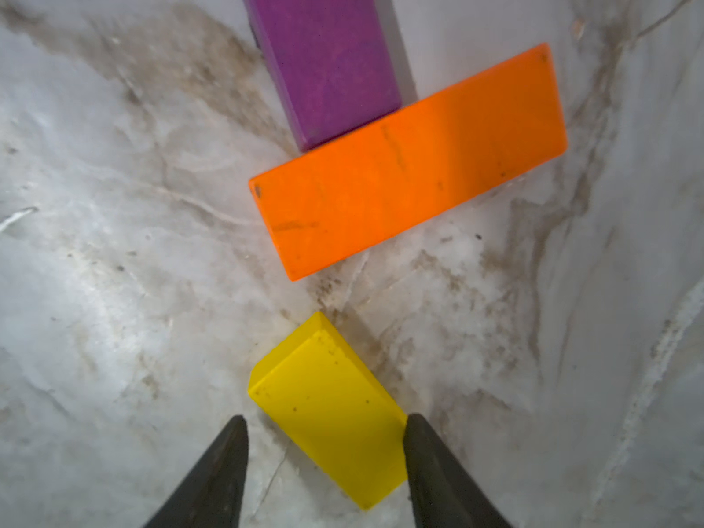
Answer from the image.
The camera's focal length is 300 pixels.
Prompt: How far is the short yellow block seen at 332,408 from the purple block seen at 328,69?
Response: They're about 8.7 cm apart.

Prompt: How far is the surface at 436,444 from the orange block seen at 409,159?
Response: They're about 7.2 cm apart.

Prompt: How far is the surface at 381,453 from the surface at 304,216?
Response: They're about 7.4 cm apart.

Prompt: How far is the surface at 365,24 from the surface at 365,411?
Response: They're about 9.9 cm apart.

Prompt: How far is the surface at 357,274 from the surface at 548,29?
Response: They're about 9.3 cm apart.

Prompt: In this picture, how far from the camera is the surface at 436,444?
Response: Somewhere near 8.1 cm.

